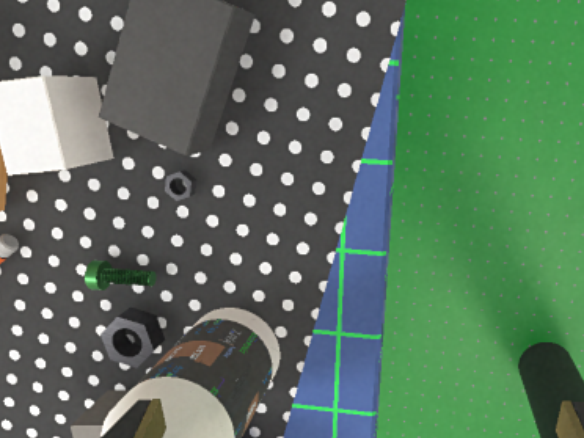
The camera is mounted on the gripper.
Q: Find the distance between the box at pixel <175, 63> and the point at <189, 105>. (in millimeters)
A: 18 mm
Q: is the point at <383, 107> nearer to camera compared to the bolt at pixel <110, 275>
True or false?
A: True
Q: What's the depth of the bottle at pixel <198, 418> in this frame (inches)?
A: 8.3 in
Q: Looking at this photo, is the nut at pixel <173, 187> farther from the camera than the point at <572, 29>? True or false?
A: False
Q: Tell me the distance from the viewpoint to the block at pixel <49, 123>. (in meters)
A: 0.251 m
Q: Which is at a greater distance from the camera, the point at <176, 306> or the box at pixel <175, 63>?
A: The point at <176, 306>
